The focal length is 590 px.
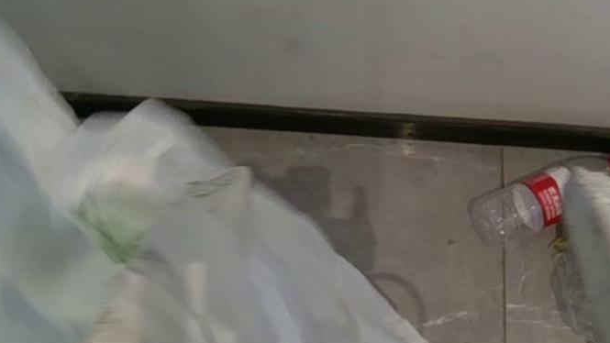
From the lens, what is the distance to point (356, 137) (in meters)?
0.78

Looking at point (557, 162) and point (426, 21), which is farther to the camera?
point (557, 162)

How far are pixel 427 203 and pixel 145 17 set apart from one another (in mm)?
381

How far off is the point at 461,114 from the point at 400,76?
4.23 inches

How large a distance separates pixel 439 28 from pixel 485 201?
0.789 ft

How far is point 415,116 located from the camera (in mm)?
747

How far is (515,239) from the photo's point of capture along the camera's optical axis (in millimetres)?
703

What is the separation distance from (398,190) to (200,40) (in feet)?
0.96

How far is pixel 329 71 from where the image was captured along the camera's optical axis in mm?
682

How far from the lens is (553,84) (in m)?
0.66

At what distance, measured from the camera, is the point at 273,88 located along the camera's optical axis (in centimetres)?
72.7

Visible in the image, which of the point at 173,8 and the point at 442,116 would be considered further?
the point at 442,116

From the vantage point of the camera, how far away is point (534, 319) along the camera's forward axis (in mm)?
658

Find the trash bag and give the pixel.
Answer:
(46, 299)

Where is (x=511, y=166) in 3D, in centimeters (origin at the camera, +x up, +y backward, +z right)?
(0.7, -74.7, 26.5)

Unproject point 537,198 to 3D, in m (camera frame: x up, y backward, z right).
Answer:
(-0.031, -0.665, 0.268)

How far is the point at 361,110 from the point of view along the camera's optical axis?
0.75 meters
